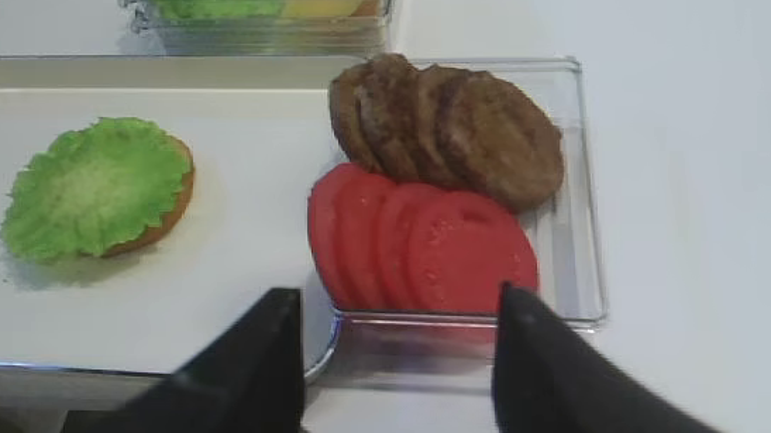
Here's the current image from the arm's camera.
camera-to-brown meat patties at pixel column 453, row 131 distance (centimetres): 38.6
the round red tomato slices at pixel column 423, row 240 left-right offset from the gripper axis (centimetres; count right as positive): +1.4
side offset from the jaws to the brown meat patties at pixel column 453, row 131 (centimetres; use signs: + is right): +3.2
estimated depth of the round red tomato slices at pixel column 423, row 240 (centimetres): 35.8
